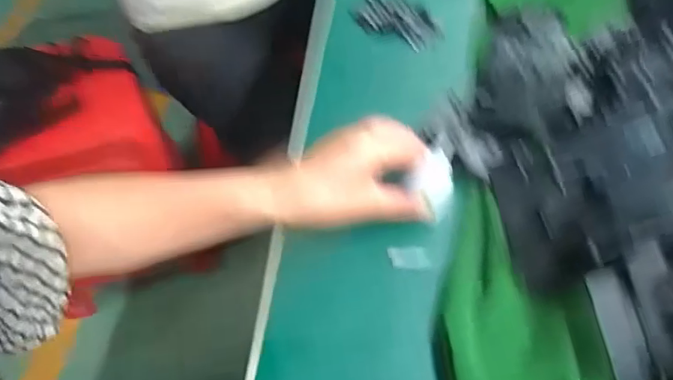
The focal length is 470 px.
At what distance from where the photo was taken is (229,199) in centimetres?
35.2

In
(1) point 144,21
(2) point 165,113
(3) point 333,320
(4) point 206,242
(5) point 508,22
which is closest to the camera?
(3) point 333,320

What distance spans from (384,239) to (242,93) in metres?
0.55

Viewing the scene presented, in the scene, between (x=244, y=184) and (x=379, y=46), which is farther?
(x=379, y=46)

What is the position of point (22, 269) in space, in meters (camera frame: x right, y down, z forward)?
(-0.205, 0.052, 0.307)

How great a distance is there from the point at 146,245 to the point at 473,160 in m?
0.27

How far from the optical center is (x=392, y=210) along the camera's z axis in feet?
1.19

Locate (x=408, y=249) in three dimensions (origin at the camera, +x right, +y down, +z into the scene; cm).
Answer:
(5.6, 4.6, 36.2)

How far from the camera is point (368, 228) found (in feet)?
1.19

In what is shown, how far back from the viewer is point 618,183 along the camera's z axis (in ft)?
1.09

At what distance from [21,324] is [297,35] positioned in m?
0.59

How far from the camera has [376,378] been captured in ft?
1.04

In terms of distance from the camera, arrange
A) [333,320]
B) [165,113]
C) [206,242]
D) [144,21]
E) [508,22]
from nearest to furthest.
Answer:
[333,320] < [206,242] < [508,22] < [144,21] < [165,113]

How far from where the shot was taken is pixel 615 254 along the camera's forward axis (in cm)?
30.8

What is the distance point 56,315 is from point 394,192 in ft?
0.86

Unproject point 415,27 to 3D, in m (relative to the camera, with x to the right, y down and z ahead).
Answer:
(0.085, -0.175, 0.517)

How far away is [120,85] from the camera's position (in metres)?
0.85

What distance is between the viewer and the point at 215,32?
2.515 feet

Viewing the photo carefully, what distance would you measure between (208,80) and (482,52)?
48.8 centimetres

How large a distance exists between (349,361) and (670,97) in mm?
305

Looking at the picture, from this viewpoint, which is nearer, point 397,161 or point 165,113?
point 397,161

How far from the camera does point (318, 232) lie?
35.5 centimetres
